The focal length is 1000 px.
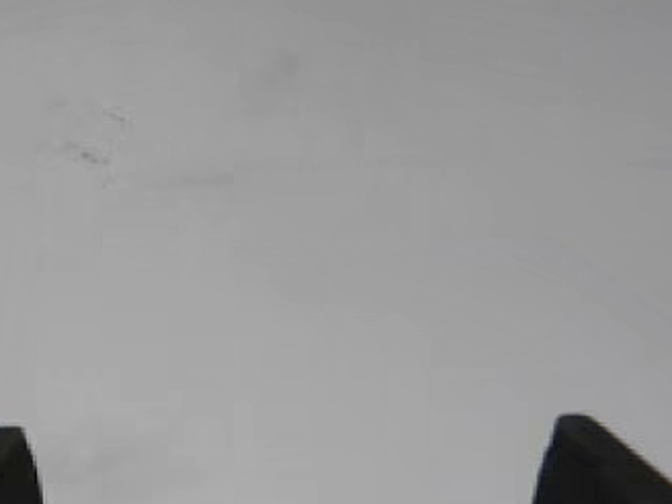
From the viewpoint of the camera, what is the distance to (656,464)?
36.3 cm

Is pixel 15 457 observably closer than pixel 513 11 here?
Yes

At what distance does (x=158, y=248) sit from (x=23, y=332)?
0.217 feet

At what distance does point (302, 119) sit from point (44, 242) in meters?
0.134

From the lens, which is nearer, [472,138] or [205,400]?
[205,400]

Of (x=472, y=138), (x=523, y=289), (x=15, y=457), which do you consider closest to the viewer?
(x=15, y=457)

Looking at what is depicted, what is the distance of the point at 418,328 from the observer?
0.399 metres

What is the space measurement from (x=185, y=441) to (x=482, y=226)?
16.1 cm

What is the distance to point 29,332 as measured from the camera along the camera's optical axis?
0.392 metres

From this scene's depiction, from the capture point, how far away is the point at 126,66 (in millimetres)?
501

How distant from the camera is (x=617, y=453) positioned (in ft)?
0.360

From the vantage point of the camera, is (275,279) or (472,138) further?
(472,138)

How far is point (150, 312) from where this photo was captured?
40.0 centimetres

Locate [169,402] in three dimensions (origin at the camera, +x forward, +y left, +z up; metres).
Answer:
(0.373, 0.063, -0.057)

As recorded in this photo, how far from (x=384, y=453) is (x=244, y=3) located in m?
0.277

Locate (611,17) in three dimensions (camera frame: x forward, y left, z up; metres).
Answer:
(0.535, -0.143, 0.121)

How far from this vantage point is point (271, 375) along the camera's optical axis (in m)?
0.382

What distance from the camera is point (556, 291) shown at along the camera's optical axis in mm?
414

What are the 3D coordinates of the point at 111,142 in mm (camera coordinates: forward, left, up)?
(464, 104, 51)

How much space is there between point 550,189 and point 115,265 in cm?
19.3

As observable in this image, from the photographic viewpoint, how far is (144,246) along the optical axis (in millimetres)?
424

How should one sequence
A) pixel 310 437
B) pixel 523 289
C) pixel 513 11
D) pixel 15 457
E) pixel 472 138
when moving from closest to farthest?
1. pixel 15 457
2. pixel 310 437
3. pixel 523 289
4. pixel 472 138
5. pixel 513 11

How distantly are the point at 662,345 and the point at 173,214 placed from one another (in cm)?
20.9
